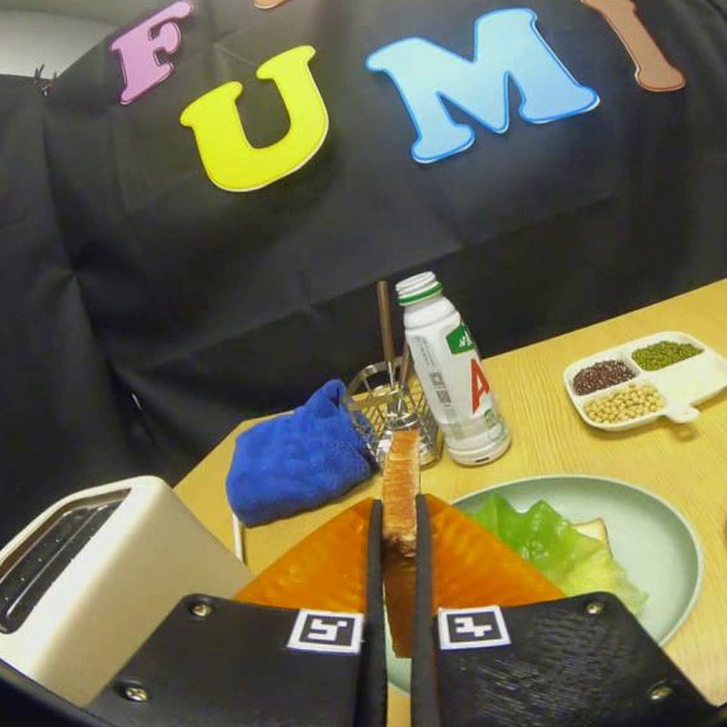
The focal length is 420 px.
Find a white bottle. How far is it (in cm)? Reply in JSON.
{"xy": [453, 371], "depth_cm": 35.8}
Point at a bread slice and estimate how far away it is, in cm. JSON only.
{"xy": [591, 529], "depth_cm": 20.6}
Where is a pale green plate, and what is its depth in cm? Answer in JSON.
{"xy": [665, 543], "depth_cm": 17.2}
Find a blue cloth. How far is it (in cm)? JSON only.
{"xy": [296, 460], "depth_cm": 40.1}
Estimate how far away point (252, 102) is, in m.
0.654
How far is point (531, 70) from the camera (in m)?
0.553
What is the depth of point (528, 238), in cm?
65.5
